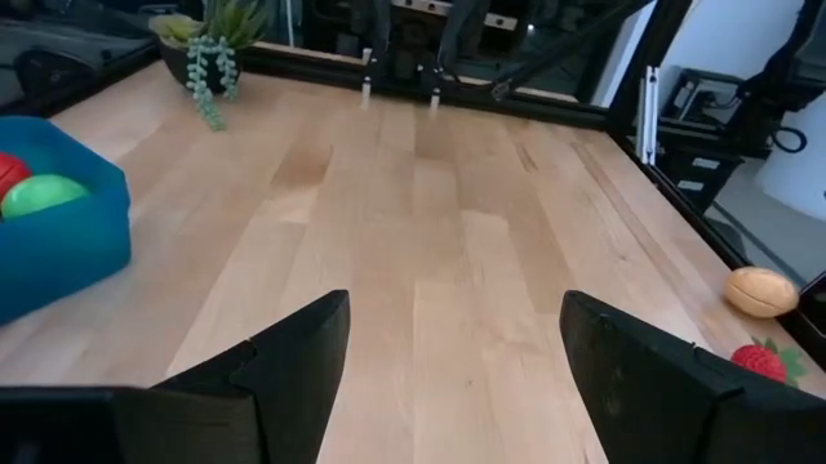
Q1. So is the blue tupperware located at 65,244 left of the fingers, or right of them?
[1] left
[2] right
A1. 1

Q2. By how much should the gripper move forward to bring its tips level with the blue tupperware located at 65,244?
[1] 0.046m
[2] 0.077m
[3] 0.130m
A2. 3

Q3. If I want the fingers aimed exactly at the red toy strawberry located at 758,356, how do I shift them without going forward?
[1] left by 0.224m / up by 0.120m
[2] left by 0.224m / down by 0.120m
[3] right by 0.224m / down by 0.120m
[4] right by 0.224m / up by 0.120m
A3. 3

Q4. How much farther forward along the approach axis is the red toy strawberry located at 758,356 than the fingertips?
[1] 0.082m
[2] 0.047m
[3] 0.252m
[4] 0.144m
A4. 4

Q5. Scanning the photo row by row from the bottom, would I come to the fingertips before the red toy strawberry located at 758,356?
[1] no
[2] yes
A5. 1

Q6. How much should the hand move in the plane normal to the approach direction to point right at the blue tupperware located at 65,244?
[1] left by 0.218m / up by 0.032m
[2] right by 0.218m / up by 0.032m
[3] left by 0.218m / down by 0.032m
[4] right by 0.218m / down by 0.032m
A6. 3

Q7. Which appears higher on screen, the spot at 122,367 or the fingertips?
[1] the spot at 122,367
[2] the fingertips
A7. 2

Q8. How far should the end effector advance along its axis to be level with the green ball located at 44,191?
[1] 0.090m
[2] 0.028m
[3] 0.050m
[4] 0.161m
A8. 4

